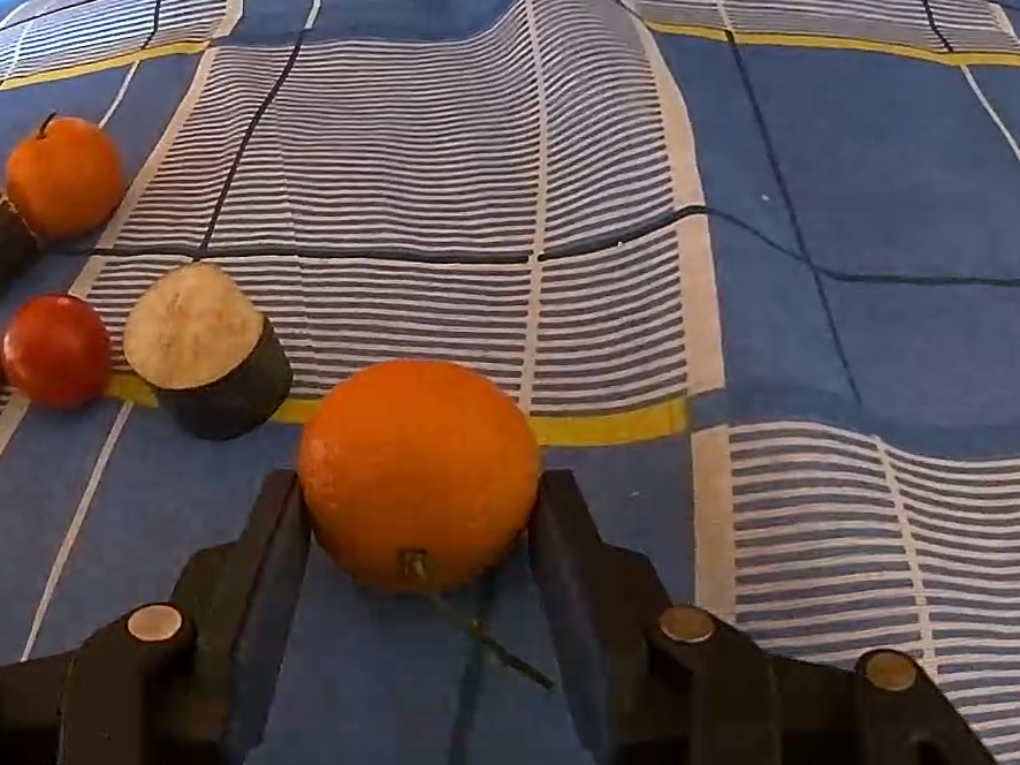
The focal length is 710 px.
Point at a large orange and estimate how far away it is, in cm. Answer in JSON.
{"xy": [416, 460], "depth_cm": 10.5}
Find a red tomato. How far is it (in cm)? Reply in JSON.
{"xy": [58, 346], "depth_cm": 15.6}
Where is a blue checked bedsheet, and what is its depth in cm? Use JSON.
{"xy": [907, 288], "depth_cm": 14.6}
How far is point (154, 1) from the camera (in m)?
0.292
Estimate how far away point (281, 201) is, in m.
0.202
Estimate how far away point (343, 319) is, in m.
0.171
